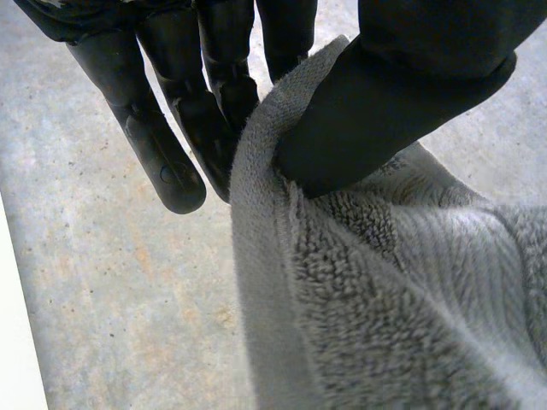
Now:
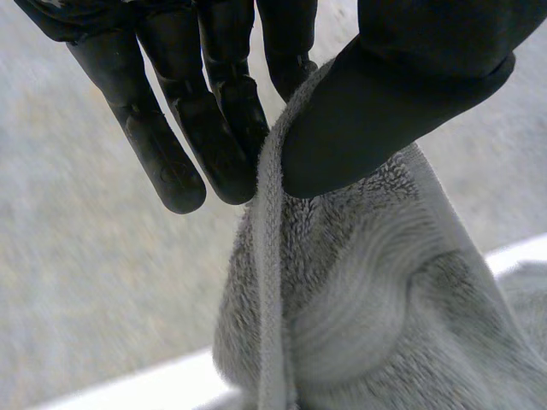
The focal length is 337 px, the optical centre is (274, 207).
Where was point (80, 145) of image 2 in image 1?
[187, 366]
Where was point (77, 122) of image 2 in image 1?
[180, 345]
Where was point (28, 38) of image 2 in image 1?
[133, 287]
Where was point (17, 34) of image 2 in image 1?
[126, 286]
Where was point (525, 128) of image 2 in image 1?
out of view
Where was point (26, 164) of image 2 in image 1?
[148, 397]
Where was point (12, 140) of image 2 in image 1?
[135, 378]
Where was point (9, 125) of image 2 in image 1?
[131, 366]
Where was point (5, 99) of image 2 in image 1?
[125, 344]
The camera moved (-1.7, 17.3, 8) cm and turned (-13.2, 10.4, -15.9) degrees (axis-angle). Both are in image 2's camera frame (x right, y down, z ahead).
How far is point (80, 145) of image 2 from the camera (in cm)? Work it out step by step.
In image 1: (187, 366)
Lens distortion: small
With the camera's turn undone = (187, 366) rotated by (13.2, -10.4, 15.9) degrees = (96, 250)
Shift in y = 250 - 145 = 105 px
Pixels from centre = 250 - 207 = 43 px
Depth = (focal length · move down - pixels from centre · move ahead) / shift = (337 · 17.3 - 43 · 8) / 105 = (5830.1 - 344) / 105 = 5486.1 / 105 = 52.2 cm
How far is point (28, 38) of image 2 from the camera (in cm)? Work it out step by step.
In image 1: (133, 287)
Lens distortion: small
With the camera's turn undone = (133, 287) rotated by (13.2, -10.4, 15.9) degrees = (50, 159)
Shift in y = 159 - 38 = 121 px
Pixels from centre = 159 - 207 = -48 px
Depth = (focal length · move down - pixels from centre · move ahead) / shift = (337 · 17.3 - (-48) · 8) / 121 = (5830.1 - (-384)) / 121 = 6214.1 / 121 = 51.4 cm
